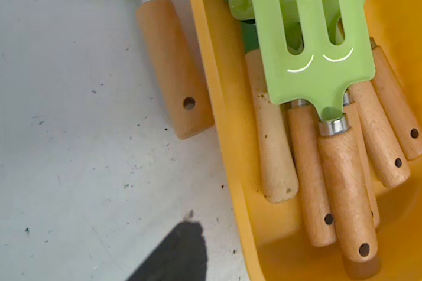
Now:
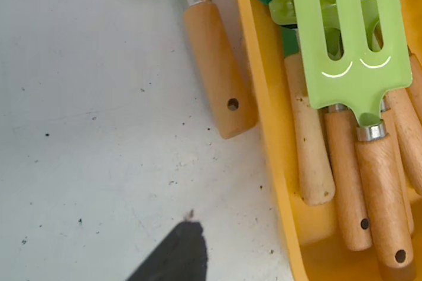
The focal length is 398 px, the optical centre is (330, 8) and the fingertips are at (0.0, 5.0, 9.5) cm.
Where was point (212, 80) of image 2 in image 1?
[168, 79]
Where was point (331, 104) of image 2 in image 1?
[293, 99]
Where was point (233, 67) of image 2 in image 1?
[189, 64]
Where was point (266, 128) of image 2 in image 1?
[221, 126]
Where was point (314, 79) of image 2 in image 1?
[274, 75]
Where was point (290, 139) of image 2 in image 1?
[251, 136]
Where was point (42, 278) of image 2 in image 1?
out of view
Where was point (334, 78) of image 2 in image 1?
[295, 72]
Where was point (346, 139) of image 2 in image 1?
[308, 135]
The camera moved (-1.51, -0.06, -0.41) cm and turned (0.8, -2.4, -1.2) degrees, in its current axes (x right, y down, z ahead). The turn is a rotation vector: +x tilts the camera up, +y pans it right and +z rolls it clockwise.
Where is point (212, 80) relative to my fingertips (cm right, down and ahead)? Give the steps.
Same point in image 1: (168, 79)
Lens distortion: small
Without the rotation = (168, 79) rotated by (-0.8, 2.4, 1.2) degrees = (185, 80)
Disparity in x = 185 - 212 = -27 px
Pixels from centre = 185 - 330 = -145 px
Depth = (focal length × move right - pixels from centre × move ahead) / disparity = (398 × (-1.51) - (-145) × (-0.41)) / (-27) = (-600.98 - 59.45) / (-27) = -660.43 / (-27) = 24.5 cm
Right of the camera ≈ -7.3 cm
Down from the camera ≈ 4.1 cm
From the fingertips = (right, down, depth) - fingertips = (-7.3, 4.1, 24.5) - (0.0, 5.0, 9.5) = (-7.3, -0.9, 15.0) cm
Between the fingers? no
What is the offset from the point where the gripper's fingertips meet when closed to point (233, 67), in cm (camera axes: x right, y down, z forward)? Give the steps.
Same point in image 1: (189, 64)
Lens distortion: small
Without the rotation = (189, 64) rotated by (-0.8, 2.4, 1.2) degrees = (206, 66)
Disparity in x = 206 - 233 = -27 px
Pixels from centre = 206 - 330 = -124 px
Depth = (focal length × move right - pixels from centre × move ahead) / disparity = (398 × (-1.51) - (-124) × (-0.41)) / (-27) = (-600.98 - 50.84) / (-27) = -651.82 / (-27) = 24.1 cm
Right of the camera ≈ -5.9 cm
Down from the camera ≈ 3.3 cm
From the fingertips = (right, down, depth) - fingertips = (-5.9, 3.3, 24.1) - (0.0, 5.0, 9.5) = (-5.9, -1.7, 14.6) cm
Between the fingers? no
